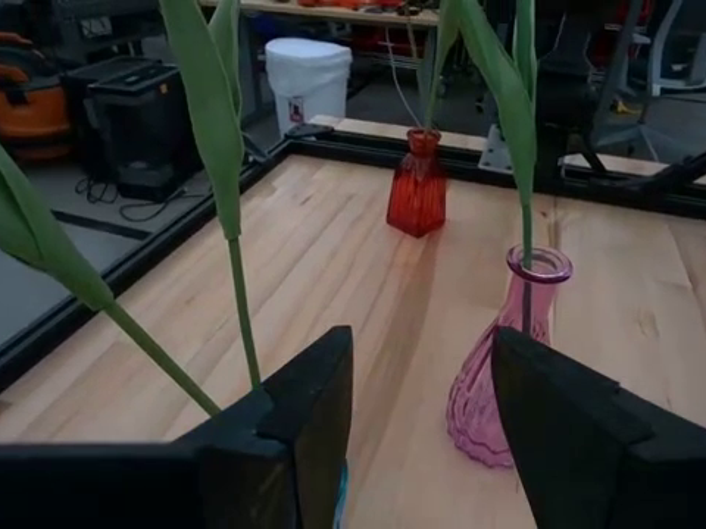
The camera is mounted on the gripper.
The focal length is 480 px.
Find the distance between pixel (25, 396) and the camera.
About 36.1 cm
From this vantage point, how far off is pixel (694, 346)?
About 39.7 cm
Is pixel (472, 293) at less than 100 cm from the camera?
Yes
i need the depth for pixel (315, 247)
About 52.6 cm
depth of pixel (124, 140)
About 226.5 cm
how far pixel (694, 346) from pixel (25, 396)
About 54.3 cm
